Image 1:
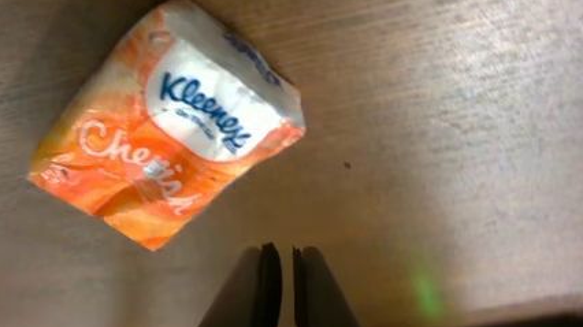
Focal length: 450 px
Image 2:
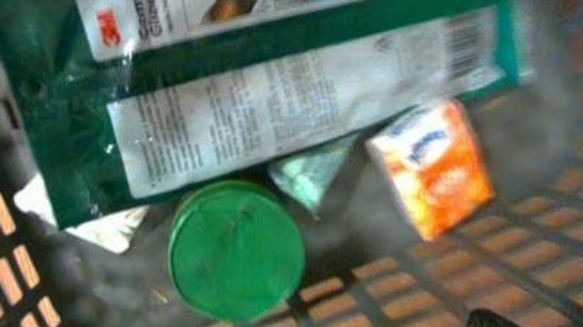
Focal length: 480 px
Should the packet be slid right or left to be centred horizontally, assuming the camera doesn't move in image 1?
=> Right.
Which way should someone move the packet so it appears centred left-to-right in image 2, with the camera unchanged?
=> Left.
